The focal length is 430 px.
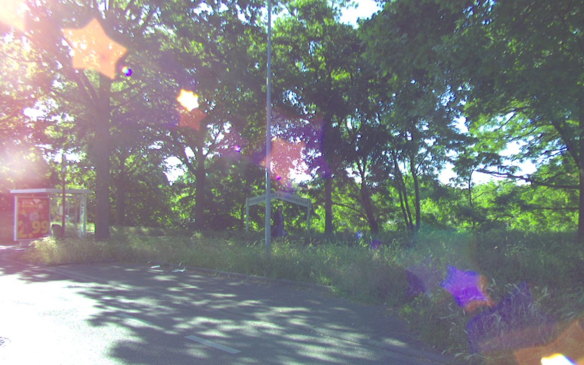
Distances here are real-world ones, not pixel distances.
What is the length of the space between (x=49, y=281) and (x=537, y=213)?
24061mm

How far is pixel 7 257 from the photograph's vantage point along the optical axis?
15.4m

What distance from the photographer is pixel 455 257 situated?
6.36 metres

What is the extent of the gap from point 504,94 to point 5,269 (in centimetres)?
1335

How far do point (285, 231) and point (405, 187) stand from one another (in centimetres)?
943

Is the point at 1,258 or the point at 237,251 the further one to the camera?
the point at 1,258

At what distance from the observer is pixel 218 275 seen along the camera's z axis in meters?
10.3

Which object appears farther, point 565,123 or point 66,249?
point 565,123

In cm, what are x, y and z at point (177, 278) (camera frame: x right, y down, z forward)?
(-266, 219, 1024)

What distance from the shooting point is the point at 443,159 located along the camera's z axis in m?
21.0

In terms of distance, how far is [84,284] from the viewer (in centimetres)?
985

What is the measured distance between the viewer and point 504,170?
21.0 metres

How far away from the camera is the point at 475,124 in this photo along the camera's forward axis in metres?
24.1

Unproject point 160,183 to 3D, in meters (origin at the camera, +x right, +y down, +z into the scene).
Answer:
(-10.38, 0.09, 35.13)

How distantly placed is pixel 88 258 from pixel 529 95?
1237 centimetres

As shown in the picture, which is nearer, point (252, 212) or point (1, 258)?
point (1, 258)

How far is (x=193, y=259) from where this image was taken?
11642mm

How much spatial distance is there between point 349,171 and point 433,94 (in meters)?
19.2

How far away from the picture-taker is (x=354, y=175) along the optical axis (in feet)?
79.6

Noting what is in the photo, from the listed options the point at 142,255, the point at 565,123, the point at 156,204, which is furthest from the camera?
the point at 156,204

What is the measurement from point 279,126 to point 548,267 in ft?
76.8

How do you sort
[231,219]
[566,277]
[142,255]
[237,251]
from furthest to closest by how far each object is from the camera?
1. [231,219]
2. [142,255]
3. [237,251]
4. [566,277]

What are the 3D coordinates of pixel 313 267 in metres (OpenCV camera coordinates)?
(0.45, 1.72, 8.96)
